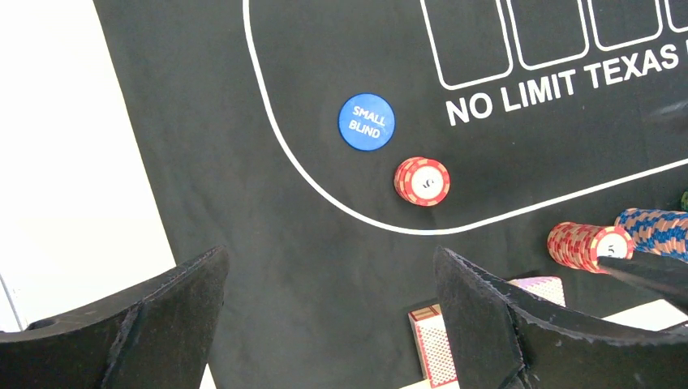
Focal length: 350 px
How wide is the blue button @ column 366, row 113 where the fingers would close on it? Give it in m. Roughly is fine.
about 0.05 metres
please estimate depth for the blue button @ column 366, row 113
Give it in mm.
about 298 millimetres
